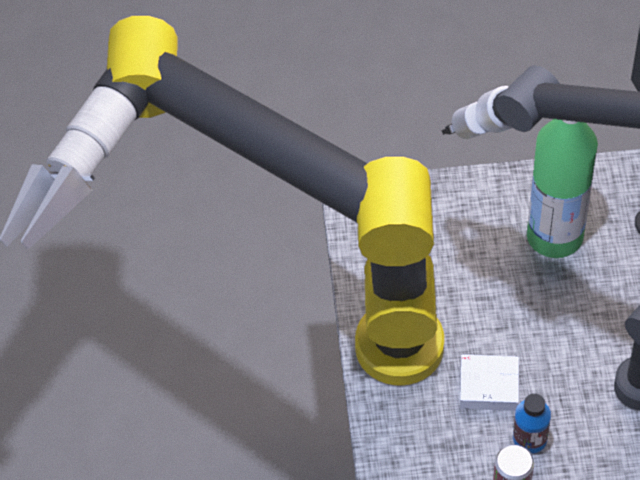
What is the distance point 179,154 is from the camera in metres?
3.951

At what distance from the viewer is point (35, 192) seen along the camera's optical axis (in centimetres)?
267.4

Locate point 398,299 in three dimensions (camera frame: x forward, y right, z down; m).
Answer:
(2.681, 0.109, 0.083)

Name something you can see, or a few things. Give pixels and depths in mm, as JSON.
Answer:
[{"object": "box", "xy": [489, 382], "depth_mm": 2794}]

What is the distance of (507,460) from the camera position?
2601 millimetres

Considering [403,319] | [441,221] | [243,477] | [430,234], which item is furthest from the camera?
[243,477]

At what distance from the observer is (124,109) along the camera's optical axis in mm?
2707

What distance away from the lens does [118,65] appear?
272.1 cm

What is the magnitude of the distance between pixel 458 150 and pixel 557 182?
1.156m

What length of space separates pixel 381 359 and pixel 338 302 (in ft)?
0.464

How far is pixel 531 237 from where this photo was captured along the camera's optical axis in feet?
9.650

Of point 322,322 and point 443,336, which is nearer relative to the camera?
point 443,336

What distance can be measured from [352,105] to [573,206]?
4.050 feet

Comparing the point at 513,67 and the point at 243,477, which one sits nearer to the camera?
the point at 243,477

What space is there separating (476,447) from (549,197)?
38.1 centimetres

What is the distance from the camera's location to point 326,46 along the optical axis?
410.3 centimetres

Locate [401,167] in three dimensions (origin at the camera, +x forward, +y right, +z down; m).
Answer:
(2.553, 0.108, -0.096)

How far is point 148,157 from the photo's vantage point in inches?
155.44
